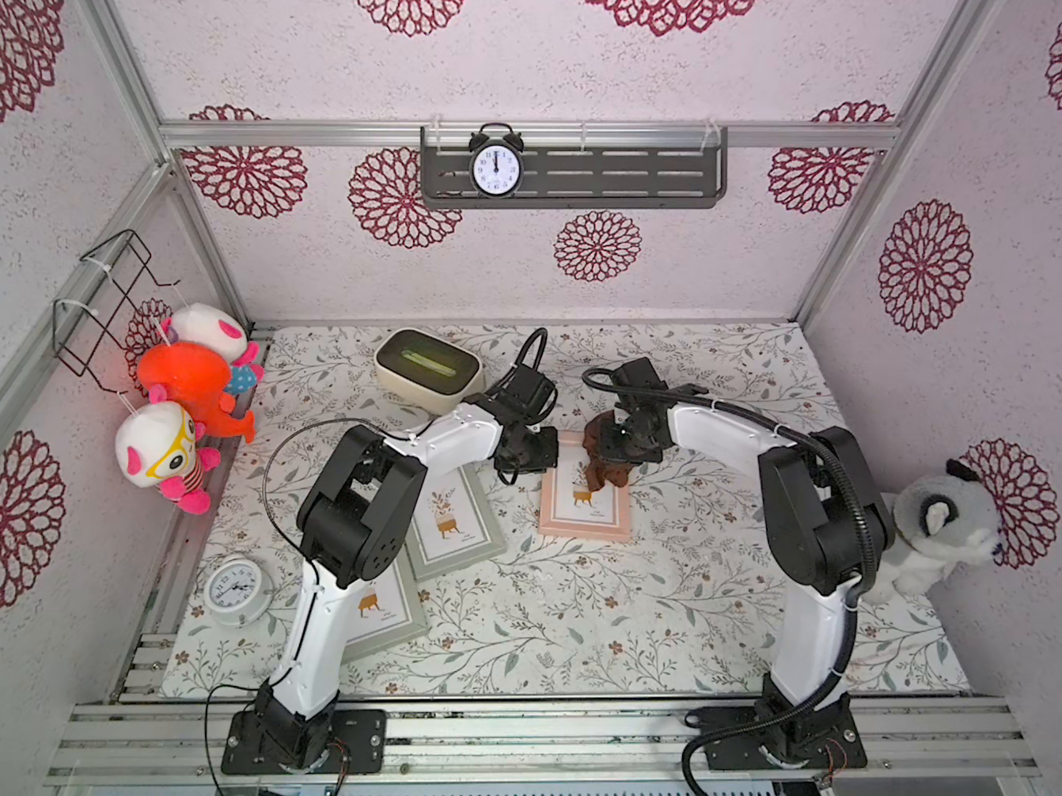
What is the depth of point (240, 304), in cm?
122.7
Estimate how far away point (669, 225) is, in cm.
111.4
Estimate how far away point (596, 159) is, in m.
0.96
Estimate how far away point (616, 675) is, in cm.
80.9
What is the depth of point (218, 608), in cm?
82.2
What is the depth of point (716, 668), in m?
0.82
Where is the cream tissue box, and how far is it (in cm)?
(414, 369), 107.9 cm
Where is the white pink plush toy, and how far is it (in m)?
(208, 326), 0.958 m
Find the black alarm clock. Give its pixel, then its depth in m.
(496, 150), 0.907 m
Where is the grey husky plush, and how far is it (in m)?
(952, 520), 0.739 m
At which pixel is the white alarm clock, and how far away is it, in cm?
(239, 589), 84.7 cm
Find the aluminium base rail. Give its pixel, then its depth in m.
(951, 740), 0.771 m
